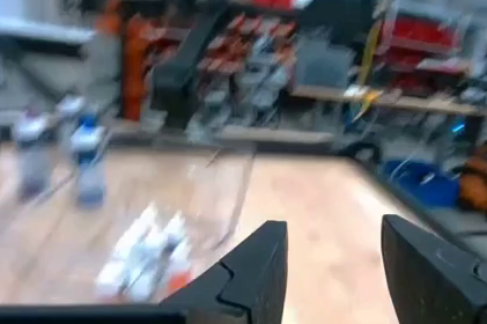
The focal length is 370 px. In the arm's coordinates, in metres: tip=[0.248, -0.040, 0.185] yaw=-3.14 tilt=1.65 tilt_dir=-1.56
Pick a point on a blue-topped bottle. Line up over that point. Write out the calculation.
Blue-topped bottle: pixel (87, 135)
Spot straight below the gripper: below the picture
Error right in the picture ~ -0.257 m
Error up in the picture ~ 0.336 m
Picture right, in the arm's axes = (cos(yaw), sin(yaw)) = (cos(-3.14), sin(-3.14)) = (-1.000, -0.002)
Picture up, in the arm's axes = (-sin(yaw), cos(yaw)) = (0.002, -1.000)
Move = error right * picture right + error up * picture up = -0.257 * (-1.000, -0.002) + 0.336 * (0.002, -1.000) = (0.258, -0.335) m
Goal = tip + move = (0.248, -0.040) + (0.258, -0.335) = (0.506, -0.375) m
Length of the move = sqrt(0.258**2 + (-0.335)**2) = 0.423 m
Lined up to begin with (within 0.02 m)? 0.423 >= 0.02, so no
